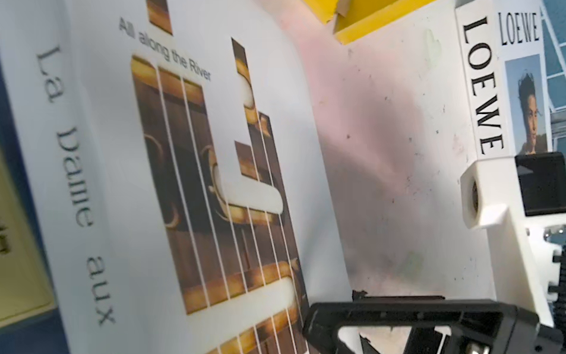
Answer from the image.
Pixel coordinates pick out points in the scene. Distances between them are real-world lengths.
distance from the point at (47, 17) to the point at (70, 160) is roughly 2.8 cm
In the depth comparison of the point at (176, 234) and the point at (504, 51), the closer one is the point at (176, 234).
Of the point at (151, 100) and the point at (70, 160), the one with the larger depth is the point at (151, 100).
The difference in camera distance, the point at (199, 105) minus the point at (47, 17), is 4.0 cm.
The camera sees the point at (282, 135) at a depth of 20.5 cm.
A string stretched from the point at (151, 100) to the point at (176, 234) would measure 3.4 cm.
